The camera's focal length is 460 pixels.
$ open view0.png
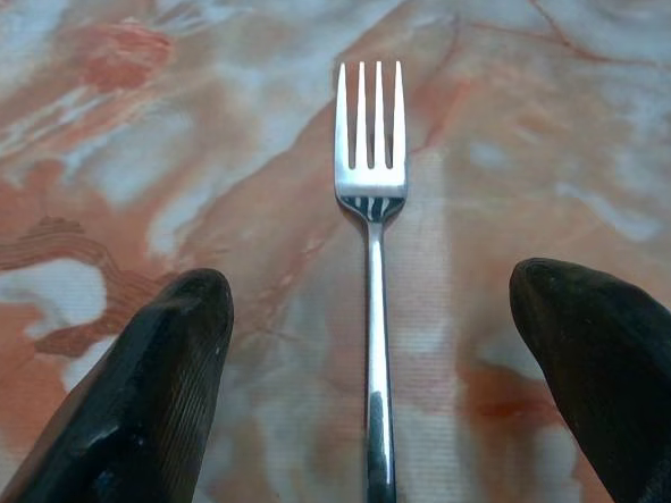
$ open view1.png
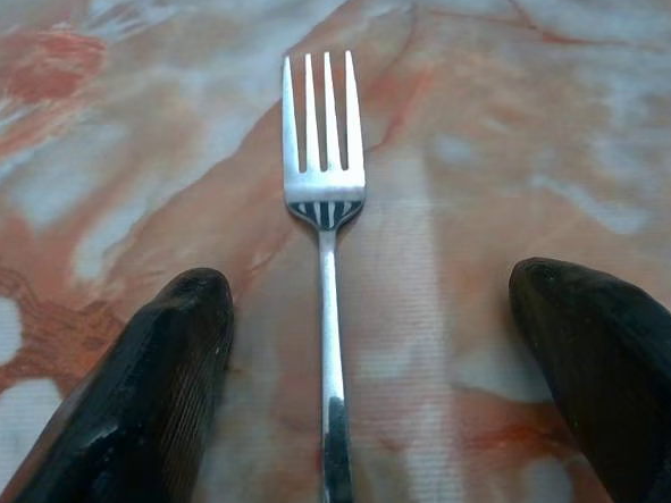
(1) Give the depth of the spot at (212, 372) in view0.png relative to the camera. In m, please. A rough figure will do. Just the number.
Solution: 0.09
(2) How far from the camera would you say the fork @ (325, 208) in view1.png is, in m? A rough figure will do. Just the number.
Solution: 0.13
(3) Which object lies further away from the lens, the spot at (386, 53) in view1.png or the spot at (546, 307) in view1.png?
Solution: spot at (386, 53) in view1.png
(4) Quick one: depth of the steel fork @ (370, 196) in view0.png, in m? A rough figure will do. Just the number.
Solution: 0.14
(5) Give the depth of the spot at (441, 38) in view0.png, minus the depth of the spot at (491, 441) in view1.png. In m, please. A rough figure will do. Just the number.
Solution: 0.09
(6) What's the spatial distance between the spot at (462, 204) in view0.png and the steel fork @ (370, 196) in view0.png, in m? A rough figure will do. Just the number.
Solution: 0.03
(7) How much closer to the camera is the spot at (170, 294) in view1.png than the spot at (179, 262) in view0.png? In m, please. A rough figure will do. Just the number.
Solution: 0.05
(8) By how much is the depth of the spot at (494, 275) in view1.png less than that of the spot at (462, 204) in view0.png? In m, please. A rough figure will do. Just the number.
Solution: 0.03
